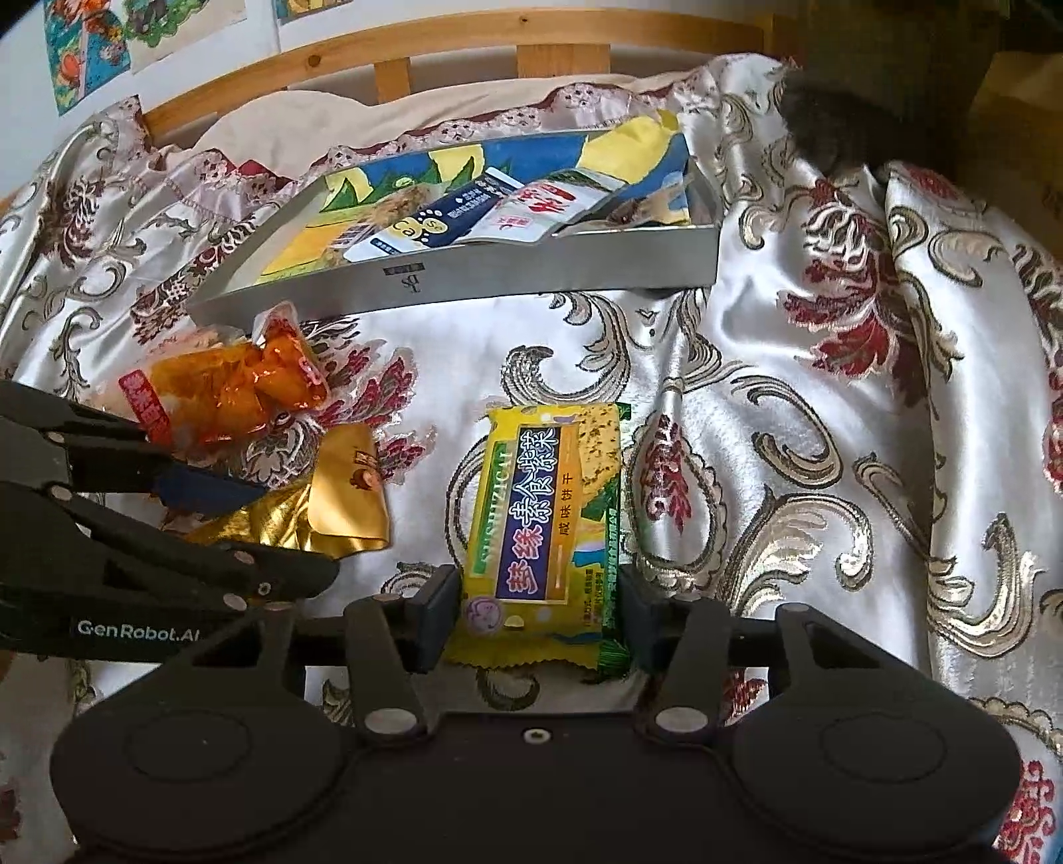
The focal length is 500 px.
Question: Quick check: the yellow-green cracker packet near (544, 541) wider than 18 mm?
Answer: yes

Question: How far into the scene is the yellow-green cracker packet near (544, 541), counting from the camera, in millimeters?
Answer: 144 mm

